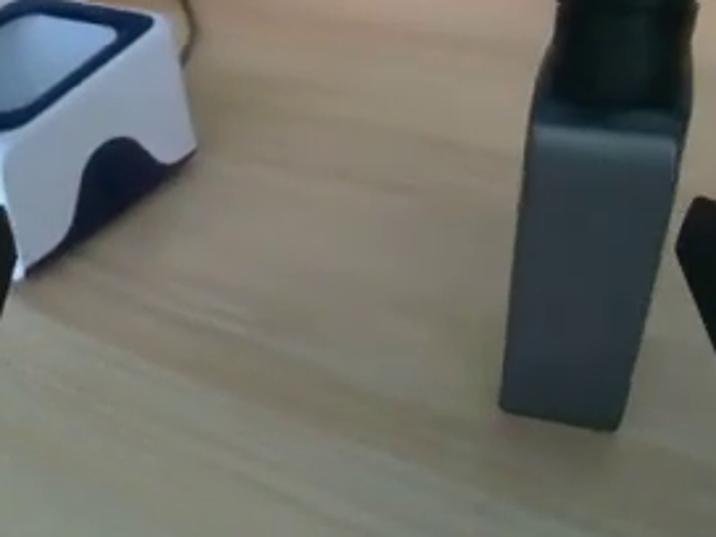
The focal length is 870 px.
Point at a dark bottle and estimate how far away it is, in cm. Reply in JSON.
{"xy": [612, 98], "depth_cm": 18.9}
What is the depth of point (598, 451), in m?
0.253
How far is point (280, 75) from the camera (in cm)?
47.3
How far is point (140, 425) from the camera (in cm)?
27.7
